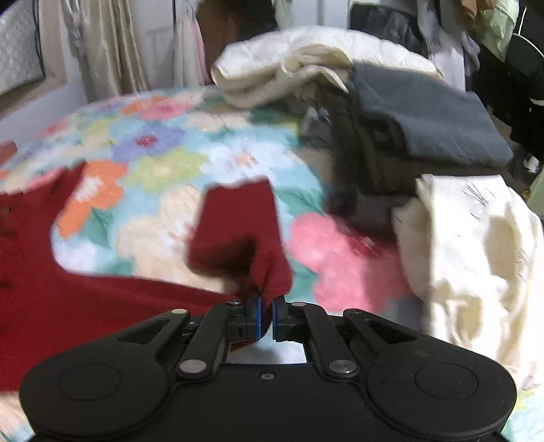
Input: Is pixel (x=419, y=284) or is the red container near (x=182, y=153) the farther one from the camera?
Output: I can't find the red container in this picture.
